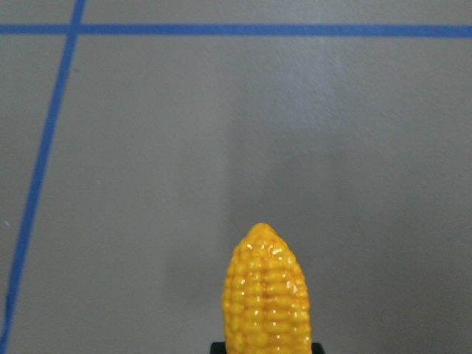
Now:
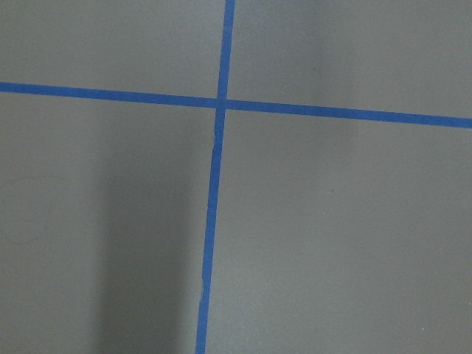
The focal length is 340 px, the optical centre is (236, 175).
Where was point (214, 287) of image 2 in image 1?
out of view
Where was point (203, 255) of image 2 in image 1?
out of view
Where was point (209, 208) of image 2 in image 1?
out of view
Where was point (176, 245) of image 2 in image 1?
out of view
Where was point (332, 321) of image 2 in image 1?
out of view
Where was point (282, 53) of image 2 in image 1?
out of view
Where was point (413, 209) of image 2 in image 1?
out of view
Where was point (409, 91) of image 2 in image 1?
out of view
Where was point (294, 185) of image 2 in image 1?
out of view
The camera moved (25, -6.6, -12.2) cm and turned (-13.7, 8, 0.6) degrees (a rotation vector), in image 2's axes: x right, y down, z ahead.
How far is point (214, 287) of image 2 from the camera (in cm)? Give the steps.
Match in image 1: out of view, so can't triangulate
Depth ~ 35.5 cm
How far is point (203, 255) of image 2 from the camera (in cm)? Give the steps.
Match in image 1: out of view, so can't triangulate
Depth ~ 35.6 cm
